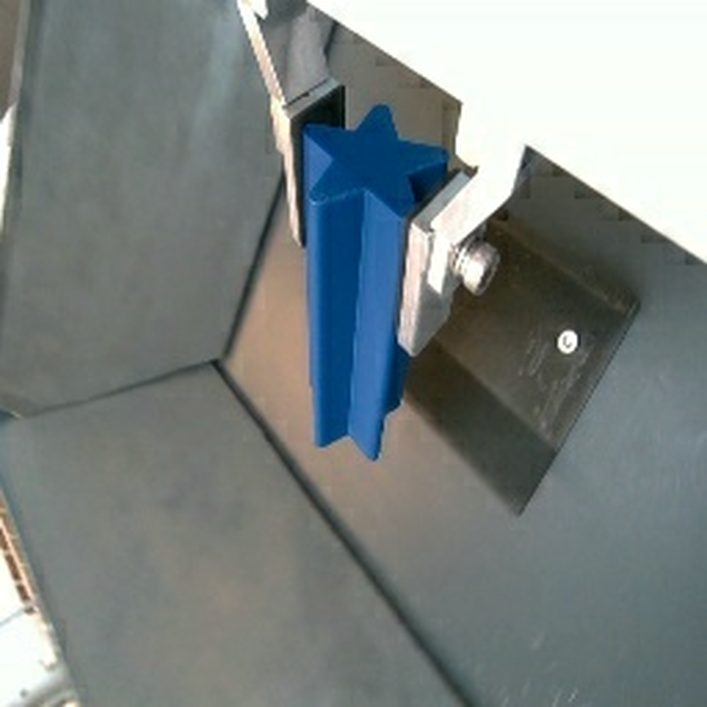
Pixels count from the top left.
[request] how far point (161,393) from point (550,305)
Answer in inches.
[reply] 14.1
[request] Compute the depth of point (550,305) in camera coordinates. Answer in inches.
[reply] 10.2
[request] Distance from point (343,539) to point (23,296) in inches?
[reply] 13.5
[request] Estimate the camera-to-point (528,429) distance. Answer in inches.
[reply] 10.5
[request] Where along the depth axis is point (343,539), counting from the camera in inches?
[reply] 14.2
